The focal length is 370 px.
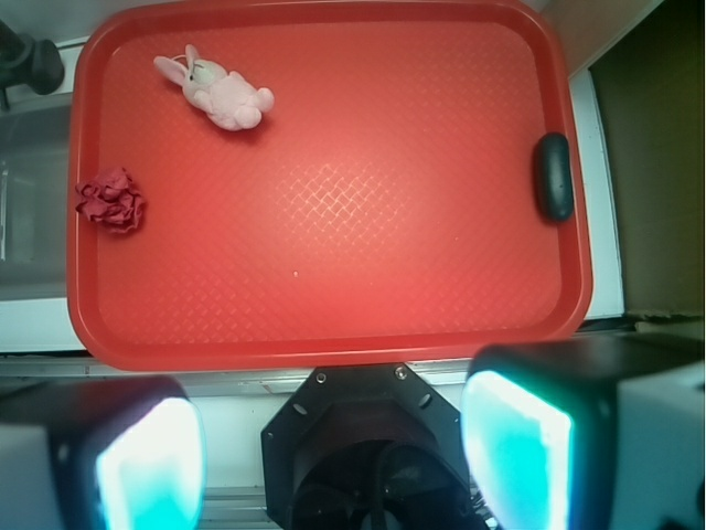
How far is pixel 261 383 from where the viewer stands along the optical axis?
0.942ft

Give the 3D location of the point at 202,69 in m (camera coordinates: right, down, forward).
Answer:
(-0.098, -0.149, 0.260)

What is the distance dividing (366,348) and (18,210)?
1.060 ft

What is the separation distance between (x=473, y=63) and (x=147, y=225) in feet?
1.014

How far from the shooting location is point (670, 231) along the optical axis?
0.848ft

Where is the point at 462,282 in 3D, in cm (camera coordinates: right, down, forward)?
(10.4, 1.0, 29.4)

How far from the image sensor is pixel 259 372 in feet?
0.941

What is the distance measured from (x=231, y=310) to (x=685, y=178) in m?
0.358

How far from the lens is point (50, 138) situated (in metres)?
0.300

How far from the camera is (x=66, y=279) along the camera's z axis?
0.917 feet

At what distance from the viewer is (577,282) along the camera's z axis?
0.288 meters

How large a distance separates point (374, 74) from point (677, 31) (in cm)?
22.9

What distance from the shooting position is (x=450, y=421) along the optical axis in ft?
0.894

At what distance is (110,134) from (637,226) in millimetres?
450

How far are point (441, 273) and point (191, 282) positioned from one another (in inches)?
7.93

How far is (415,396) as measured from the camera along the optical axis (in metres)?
0.274

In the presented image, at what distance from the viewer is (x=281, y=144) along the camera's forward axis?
29.7 cm

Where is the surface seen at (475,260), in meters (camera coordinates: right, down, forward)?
(0.115, -0.008, 0.296)
